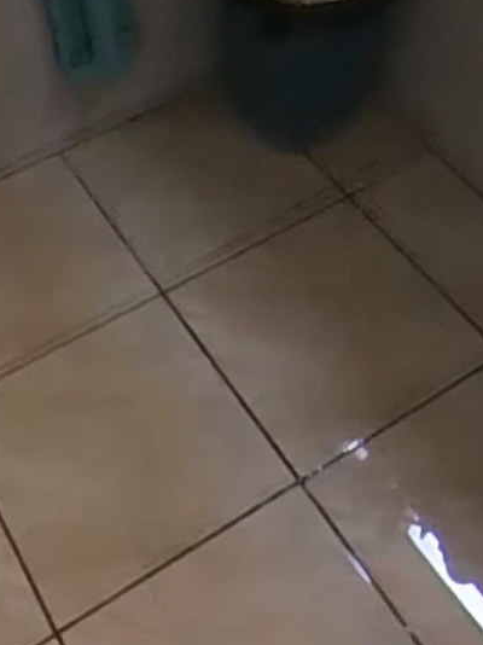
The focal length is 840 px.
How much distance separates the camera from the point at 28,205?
1.162 meters

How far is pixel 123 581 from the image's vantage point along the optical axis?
35.26 inches

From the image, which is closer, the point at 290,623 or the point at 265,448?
the point at 290,623

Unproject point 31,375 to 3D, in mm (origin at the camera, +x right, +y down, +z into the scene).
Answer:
(-260, 65, 1037)

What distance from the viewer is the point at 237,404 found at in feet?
3.342

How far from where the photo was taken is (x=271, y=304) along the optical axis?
3.616 feet

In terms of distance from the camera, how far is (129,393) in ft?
3.355

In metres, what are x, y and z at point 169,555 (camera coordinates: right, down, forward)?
(-0.077, 0.247, 0.913)

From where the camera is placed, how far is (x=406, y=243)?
1.183 m

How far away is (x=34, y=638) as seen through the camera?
0.868 meters

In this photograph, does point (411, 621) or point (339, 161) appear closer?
point (411, 621)

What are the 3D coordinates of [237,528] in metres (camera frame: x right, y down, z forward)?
(-0.006, 0.222, 0.931)

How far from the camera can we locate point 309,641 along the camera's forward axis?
87.3 cm

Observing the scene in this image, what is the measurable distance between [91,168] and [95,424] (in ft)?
1.353

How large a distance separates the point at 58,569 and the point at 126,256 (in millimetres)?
413

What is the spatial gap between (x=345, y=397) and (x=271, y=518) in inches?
6.96

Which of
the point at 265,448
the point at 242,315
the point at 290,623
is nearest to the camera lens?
the point at 290,623

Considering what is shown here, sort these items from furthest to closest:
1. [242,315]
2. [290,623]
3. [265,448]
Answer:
[242,315] → [265,448] → [290,623]

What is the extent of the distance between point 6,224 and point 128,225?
190 mm

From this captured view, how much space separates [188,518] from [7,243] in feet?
1.562

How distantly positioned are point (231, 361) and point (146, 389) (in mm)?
113

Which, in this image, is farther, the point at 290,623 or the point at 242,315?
the point at 242,315

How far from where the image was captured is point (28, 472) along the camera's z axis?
0.966 metres
